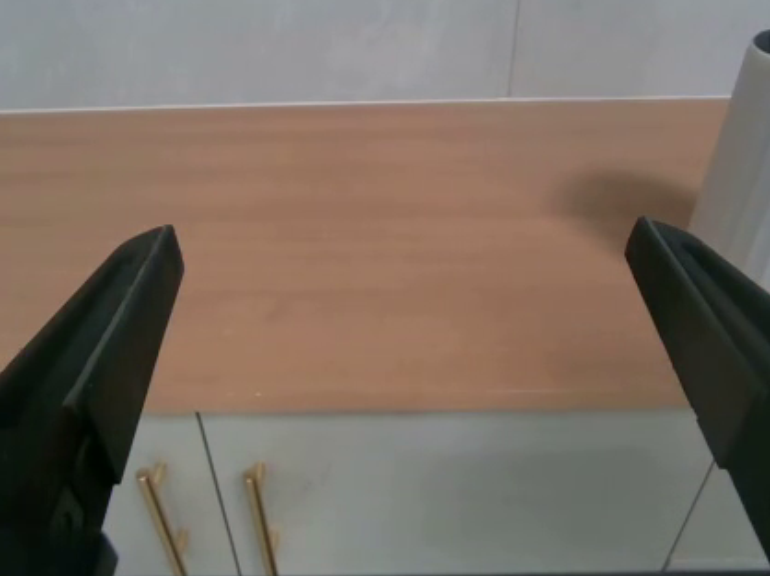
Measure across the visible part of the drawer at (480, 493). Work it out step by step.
True size ≈ 36.0 cm
Edges: (222, 496), (696, 491)
Size in the image = sqrt((696 - 222)^2 + (496 - 491)^2) = 474 px
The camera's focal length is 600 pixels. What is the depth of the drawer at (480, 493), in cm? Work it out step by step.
Depth = focal length * true size / size in the image = 600 * 36.0 / 474 = 45.6 cm
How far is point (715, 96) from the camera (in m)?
0.86
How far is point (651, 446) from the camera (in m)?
0.41
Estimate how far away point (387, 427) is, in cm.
40.0
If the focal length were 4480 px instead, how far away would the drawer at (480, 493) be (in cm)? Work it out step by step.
Depth = focal length * true size / size in the image = 4480 * 36.0 / 474 = 340.3 cm
